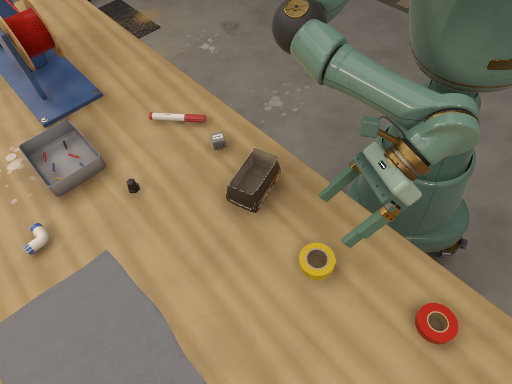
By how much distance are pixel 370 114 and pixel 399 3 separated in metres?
1.194

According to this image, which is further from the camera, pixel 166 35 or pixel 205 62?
pixel 166 35

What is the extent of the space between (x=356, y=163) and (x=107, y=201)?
1.626 feet

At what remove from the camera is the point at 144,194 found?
2.548 ft

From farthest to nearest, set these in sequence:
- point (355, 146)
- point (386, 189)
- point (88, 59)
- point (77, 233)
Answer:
1. point (355, 146)
2. point (88, 59)
3. point (77, 233)
4. point (386, 189)

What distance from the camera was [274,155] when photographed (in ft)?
2.451

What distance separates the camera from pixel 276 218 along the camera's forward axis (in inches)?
28.57

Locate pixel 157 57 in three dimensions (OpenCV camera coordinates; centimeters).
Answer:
(-27.2, -37.1, 104.7)

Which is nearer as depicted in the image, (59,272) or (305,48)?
(305,48)

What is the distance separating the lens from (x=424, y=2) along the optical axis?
30.53 inches

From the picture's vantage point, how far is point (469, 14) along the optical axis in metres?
0.756

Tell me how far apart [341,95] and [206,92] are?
4.721 ft

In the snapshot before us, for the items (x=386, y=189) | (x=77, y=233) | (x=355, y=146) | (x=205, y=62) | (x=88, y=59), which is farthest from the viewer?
(x=205, y=62)

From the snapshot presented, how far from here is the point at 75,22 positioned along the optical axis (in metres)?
1.177

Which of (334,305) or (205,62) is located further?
(205,62)

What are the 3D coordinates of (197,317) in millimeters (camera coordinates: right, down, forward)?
(-96, 207, 624)

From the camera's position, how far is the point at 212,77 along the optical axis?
93.42 inches

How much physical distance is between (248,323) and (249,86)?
6.208ft

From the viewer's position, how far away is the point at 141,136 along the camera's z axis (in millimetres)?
874

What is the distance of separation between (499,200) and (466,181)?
70.0cm

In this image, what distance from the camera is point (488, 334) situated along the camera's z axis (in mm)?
584

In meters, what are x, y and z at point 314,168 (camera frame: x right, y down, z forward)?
(0.294, -0.118, 1.908)

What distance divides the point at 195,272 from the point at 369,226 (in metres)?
0.310
